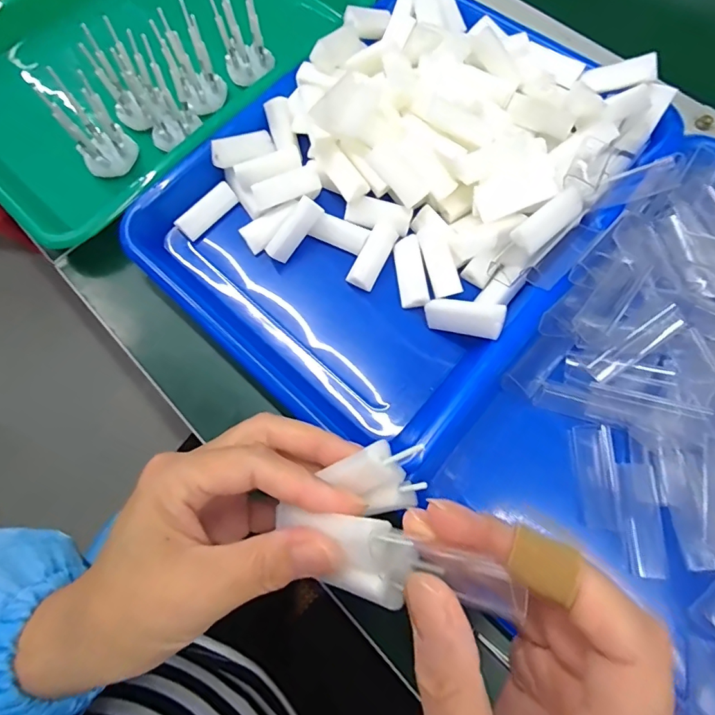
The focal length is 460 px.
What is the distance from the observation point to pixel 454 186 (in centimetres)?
29.6

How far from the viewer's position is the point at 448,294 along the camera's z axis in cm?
30.0

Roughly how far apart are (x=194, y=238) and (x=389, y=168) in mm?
145

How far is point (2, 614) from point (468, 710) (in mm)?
195

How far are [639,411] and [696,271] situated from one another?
3.52 inches

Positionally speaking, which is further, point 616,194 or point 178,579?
point 616,194

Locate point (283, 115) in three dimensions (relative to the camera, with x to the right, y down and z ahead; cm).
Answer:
(-5.3, -17.4, 31.0)

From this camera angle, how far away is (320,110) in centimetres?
27.9

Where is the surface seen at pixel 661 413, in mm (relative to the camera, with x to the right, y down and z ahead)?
(167, 28, 271)

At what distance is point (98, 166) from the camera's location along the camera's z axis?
31.9 centimetres

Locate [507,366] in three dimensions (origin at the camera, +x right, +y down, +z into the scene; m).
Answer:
(0.087, 0.003, 0.278)

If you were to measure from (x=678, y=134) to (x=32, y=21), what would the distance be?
531 mm

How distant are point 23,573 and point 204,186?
0.246 metres

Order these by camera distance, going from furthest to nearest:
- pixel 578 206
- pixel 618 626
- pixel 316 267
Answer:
pixel 316 267 > pixel 578 206 > pixel 618 626

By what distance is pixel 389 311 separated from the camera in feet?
1.006

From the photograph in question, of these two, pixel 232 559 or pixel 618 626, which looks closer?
pixel 618 626

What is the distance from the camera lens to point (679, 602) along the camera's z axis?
0.268 metres

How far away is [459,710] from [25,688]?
17.3cm

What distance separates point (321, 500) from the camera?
0.201m

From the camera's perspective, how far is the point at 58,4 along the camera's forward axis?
0.371 metres

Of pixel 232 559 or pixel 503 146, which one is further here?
pixel 503 146

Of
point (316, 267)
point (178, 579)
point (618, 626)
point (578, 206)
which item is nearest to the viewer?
point (618, 626)

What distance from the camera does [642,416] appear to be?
274 mm
